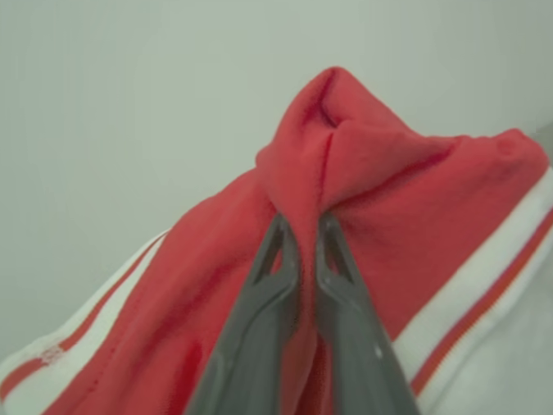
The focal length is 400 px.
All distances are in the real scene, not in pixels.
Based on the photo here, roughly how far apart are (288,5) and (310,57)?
74mm

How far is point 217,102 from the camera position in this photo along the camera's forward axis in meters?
0.535

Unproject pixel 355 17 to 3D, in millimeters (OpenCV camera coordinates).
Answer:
(118, -280, 577)

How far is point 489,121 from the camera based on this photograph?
0.705 metres

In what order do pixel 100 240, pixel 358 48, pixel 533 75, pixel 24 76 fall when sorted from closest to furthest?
pixel 24 76
pixel 100 240
pixel 358 48
pixel 533 75

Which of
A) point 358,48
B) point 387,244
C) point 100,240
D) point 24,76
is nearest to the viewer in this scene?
point 387,244

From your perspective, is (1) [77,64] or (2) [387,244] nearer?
(2) [387,244]

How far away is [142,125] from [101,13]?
0.135 m

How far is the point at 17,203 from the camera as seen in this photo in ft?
1.567

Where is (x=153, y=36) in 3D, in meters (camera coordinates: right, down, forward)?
(-0.150, -0.210, 0.493)

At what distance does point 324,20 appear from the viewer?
22.14 inches

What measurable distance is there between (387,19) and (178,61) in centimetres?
32.3

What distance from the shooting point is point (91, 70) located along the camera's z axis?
47.7cm

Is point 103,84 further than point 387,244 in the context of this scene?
Yes

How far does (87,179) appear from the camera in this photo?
49.9 centimetres

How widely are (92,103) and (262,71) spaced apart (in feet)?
0.723

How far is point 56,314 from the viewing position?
51.5cm

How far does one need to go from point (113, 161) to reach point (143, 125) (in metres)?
0.059

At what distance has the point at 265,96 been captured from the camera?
556 mm

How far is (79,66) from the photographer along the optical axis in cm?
47.2

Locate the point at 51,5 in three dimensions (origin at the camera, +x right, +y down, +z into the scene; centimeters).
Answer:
(-25.2, -22.7, 45.0)

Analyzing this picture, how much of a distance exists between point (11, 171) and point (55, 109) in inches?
3.42

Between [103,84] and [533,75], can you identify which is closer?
[103,84]
